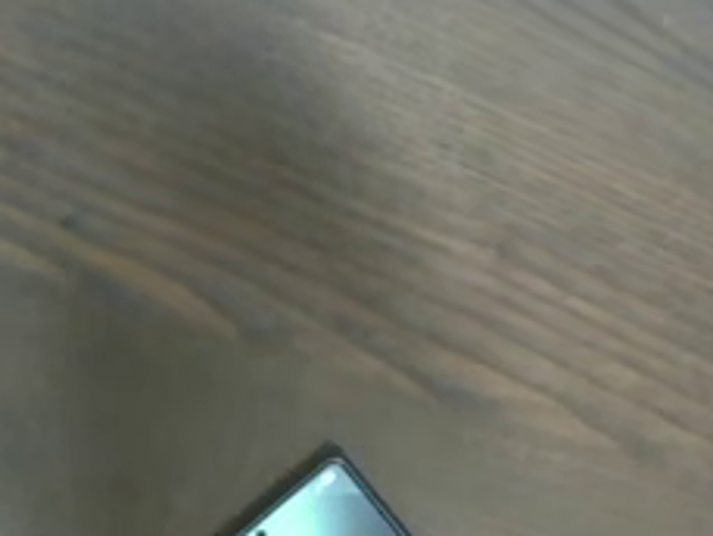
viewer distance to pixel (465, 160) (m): 0.434
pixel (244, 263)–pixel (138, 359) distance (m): 0.054
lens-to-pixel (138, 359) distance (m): 0.364
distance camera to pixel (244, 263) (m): 0.388
